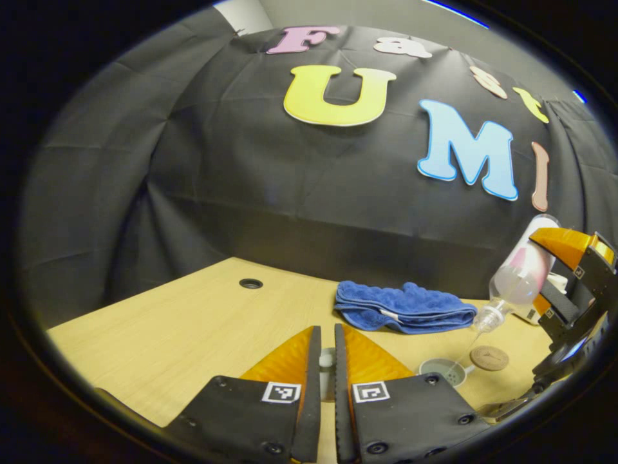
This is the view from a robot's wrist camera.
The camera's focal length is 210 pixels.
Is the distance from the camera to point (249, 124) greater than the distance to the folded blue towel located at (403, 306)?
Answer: Yes
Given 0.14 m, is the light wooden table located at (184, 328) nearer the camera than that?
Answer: No
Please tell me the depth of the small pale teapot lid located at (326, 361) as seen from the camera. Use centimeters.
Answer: In camera coordinates, the small pale teapot lid located at (326, 361) has a depth of 9.0 cm.
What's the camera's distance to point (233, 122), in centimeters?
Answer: Along the camera's viewing axis, point (233, 122) is 54.8 cm out.
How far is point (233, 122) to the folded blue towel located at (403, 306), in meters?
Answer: The 3D distance between point (233, 122) and the folded blue towel located at (403, 306) comes to 0.763 m.
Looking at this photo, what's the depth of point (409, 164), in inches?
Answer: Relative to the camera, point (409, 164) sits at a depth of 20.1 in.
